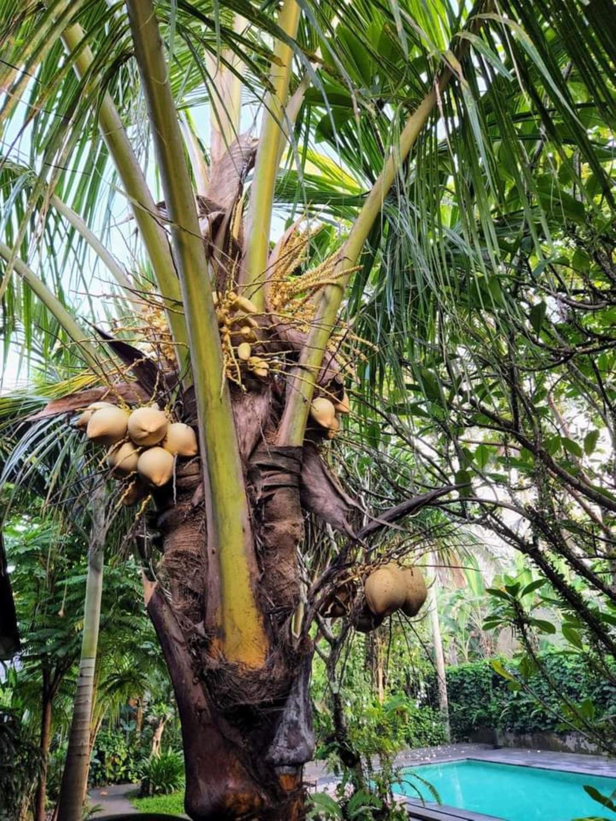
Operator: depth of the green frond stem @ (350, 259)
In feet, please. No need to be exact. Format: JSON
Robot: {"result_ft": 12}
Operator: 0.6 ft of clearance, enough for the coconut bunch @ (138, 444)? Format: JSON
Robot: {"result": false}
Operator: depth of the yellow coconut @ (385, 590)
In feet, please. No need to be exact. Format: JSON
Robot: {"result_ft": 11}
